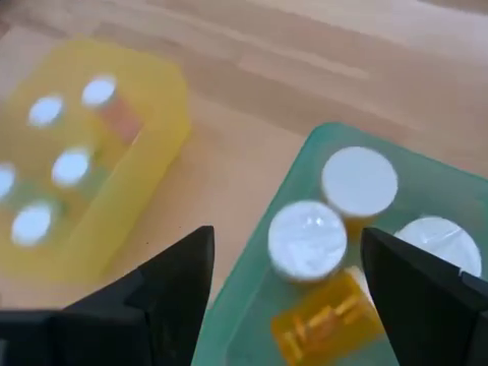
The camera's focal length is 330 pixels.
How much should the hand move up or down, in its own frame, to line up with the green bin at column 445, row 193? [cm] down by 4.4 centimeters
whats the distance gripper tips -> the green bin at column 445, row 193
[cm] about 20.7 centimeters
